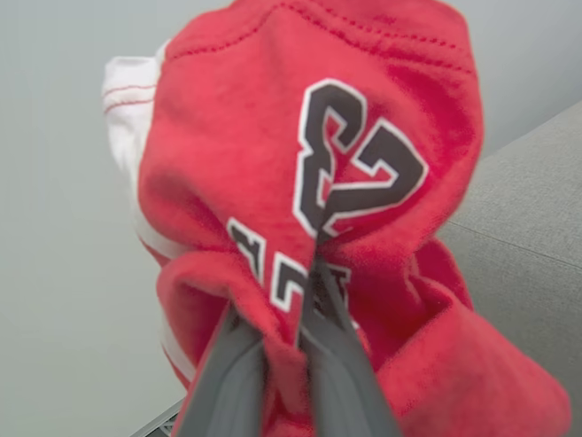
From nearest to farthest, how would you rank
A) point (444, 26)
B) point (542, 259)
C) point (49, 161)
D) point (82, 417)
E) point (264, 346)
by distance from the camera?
1. point (264, 346)
2. point (444, 26)
3. point (542, 259)
4. point (49, 161)
5. point (82, 417)

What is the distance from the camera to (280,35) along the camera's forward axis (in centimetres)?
9.5

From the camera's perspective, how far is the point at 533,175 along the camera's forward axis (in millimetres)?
535

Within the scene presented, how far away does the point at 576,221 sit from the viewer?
444 mm

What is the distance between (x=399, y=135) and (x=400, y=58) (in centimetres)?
1.9

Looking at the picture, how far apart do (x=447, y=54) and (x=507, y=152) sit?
617 mm

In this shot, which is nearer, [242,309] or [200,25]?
[242,309]

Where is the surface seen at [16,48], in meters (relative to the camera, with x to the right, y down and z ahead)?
(-0.298, -0.185, 0.472)

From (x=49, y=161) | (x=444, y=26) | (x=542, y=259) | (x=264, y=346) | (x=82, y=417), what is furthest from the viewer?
(x=82, y=417)

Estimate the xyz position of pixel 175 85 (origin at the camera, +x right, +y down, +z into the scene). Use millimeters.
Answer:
(-28, -32, 107)

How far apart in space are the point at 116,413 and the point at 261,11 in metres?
0.708

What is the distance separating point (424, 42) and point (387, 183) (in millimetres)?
33

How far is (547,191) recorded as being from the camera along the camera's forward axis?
0.497m

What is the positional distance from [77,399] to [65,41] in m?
0.483

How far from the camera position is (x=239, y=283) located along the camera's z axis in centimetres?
7.9

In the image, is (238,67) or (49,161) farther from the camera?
(49,161)

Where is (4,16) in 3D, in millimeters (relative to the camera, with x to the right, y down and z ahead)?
(-302, -214, 459)

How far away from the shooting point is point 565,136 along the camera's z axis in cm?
59.8

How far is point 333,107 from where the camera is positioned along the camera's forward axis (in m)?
0.085

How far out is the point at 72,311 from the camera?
1.904 feet

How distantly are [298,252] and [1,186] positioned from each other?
539 millimetres

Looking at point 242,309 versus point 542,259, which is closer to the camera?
point 242,309

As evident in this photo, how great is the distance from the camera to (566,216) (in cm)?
45.4
